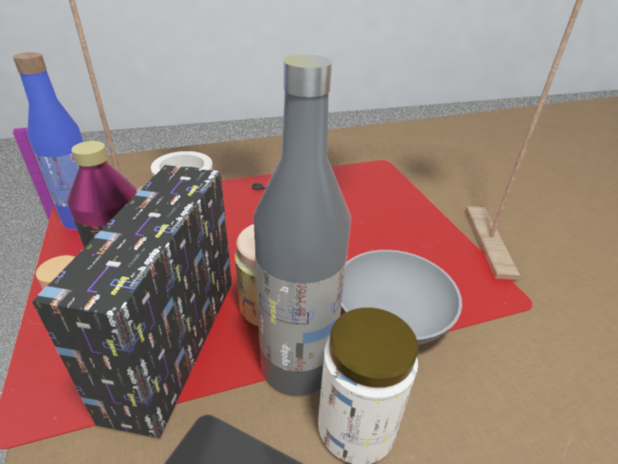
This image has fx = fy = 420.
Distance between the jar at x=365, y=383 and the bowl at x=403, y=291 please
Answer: 10 inches.
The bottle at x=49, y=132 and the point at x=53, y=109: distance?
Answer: 1 inch.
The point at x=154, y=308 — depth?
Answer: 13 inches.
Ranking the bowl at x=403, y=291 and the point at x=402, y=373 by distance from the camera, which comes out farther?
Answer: The bowl at x=403, y=291.
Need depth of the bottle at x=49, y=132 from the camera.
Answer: 20 inches.
